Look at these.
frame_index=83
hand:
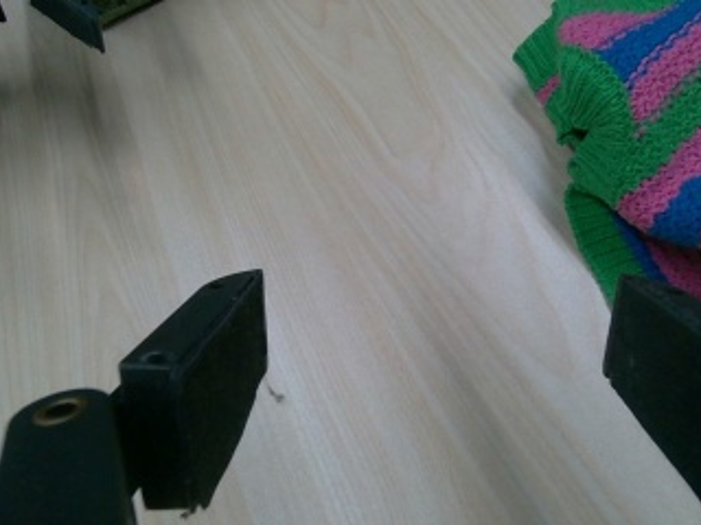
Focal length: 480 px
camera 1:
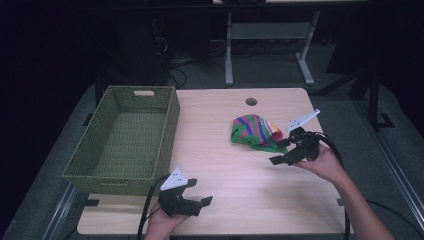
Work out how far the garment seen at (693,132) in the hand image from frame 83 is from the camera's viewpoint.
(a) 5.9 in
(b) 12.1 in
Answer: a
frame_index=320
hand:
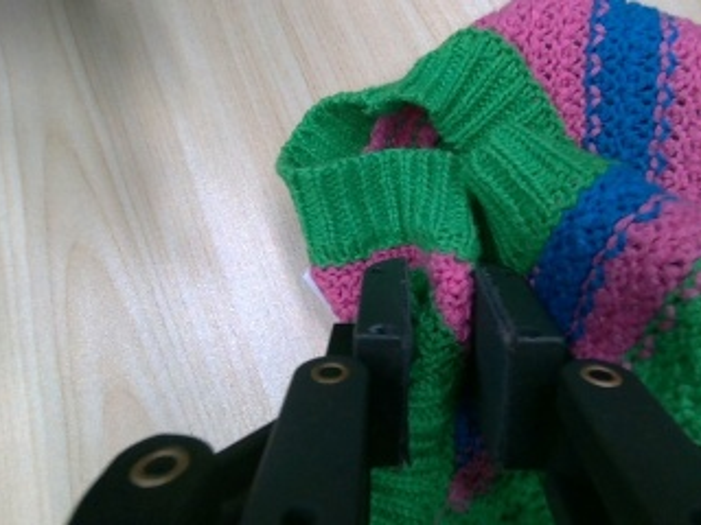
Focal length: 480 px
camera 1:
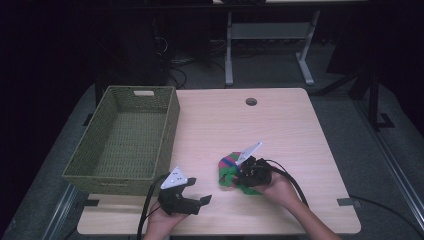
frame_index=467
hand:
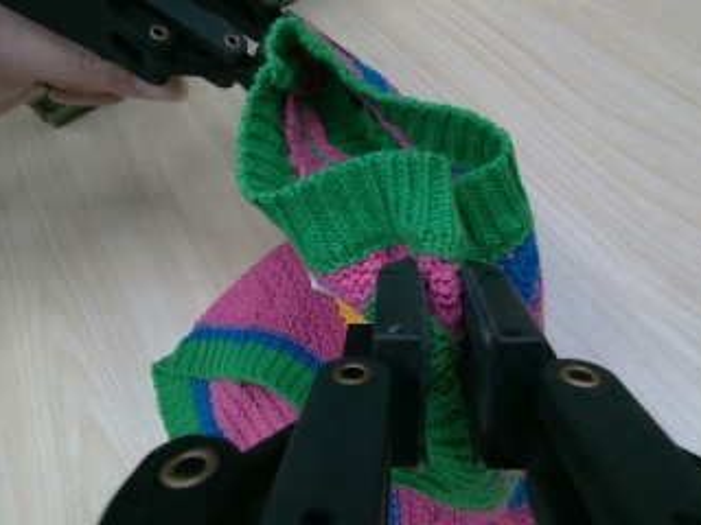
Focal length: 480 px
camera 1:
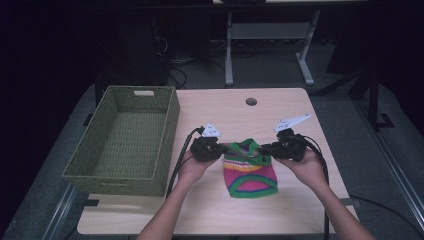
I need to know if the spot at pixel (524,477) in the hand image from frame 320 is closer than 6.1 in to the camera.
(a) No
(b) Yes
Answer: b
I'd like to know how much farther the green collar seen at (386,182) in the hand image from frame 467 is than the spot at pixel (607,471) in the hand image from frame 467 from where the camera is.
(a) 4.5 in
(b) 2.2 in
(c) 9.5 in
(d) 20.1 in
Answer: b
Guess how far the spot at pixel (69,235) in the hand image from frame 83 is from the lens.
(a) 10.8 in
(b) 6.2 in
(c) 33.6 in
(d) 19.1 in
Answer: a
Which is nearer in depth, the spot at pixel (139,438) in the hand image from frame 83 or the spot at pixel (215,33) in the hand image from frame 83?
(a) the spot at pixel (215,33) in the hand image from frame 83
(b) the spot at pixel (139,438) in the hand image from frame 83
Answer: b
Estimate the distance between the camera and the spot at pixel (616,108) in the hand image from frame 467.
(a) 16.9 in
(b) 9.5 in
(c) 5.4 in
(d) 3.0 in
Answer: b
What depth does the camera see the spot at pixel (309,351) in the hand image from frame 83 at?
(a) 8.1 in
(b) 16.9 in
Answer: a
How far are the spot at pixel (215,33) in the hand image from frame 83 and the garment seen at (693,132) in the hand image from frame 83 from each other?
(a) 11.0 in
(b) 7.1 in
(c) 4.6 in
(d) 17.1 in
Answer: a
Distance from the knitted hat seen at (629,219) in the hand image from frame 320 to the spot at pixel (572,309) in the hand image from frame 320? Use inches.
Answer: 0.7 in
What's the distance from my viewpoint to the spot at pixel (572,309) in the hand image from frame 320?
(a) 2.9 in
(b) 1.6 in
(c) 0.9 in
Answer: a
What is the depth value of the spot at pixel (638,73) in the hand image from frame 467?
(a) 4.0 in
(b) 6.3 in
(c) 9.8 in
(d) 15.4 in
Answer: c
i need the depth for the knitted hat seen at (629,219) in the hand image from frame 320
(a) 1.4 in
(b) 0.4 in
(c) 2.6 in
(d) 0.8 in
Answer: c
